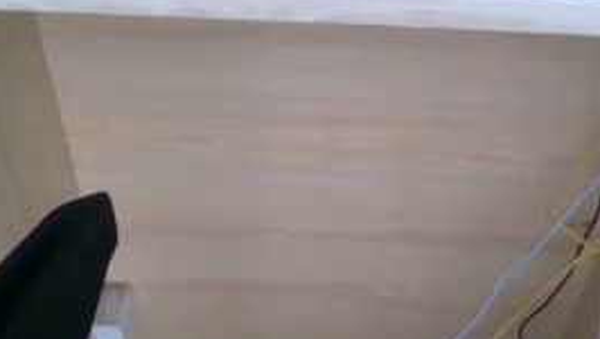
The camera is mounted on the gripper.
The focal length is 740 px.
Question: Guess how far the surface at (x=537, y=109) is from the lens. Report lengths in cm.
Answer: 90.4 cm

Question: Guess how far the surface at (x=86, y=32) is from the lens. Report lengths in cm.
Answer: 84.8 cm

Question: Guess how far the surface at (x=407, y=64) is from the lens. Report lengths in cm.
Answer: 86.6 cm

